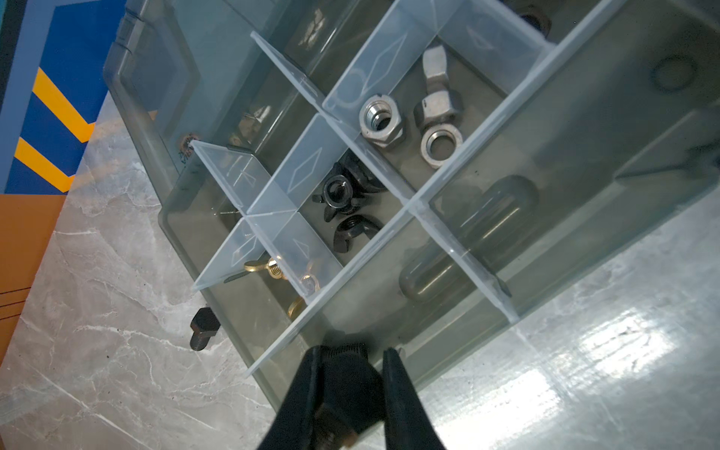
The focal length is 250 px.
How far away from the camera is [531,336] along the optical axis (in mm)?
149

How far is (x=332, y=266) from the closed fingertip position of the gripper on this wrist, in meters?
0.087

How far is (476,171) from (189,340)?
31.1 cm

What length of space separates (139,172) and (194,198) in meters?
0.135

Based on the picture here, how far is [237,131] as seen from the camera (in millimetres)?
186

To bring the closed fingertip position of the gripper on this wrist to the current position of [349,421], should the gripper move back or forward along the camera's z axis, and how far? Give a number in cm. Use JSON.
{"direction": "back", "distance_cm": 3.2}

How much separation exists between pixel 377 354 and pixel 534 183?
0.146 meters

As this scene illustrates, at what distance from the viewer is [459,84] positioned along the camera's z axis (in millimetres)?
152

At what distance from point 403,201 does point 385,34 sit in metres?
0.074

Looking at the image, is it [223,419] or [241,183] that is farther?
[223,419]

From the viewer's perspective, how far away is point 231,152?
18.7 centimetres

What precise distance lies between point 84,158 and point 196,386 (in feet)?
1.004

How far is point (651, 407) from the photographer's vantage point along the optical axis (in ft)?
0.429

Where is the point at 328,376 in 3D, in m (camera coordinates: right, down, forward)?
(-0.007, 0.045, 0.077)

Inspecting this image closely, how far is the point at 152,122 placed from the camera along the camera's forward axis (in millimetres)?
261

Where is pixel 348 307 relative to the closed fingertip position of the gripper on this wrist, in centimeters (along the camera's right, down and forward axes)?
(-0.2, 1.2, 9.6)

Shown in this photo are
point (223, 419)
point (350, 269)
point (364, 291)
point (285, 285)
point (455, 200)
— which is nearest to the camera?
point (350, 269)

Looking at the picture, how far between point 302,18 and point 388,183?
4.62 inches

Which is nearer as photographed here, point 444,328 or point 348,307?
point 444,328

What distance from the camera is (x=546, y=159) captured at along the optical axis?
0.455 feet

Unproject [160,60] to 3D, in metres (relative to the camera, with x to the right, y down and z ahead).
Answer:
(-0.194, -0.151, 0.255)

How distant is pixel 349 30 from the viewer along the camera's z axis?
176 millimetres

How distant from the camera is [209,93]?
0.231 metres

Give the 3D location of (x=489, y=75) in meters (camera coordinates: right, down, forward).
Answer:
(0.077, -0.075, 0.141)

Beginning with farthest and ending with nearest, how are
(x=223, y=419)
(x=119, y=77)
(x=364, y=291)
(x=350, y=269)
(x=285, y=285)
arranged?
1. (x=119, y=77)
2. (x=223, y=419)
3. (x=285, y=285)
4. (x=364, y=291)
5. (x=350, y=269)

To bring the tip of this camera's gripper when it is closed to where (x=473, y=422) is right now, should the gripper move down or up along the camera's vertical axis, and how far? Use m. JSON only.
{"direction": "down", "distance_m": 0.074}
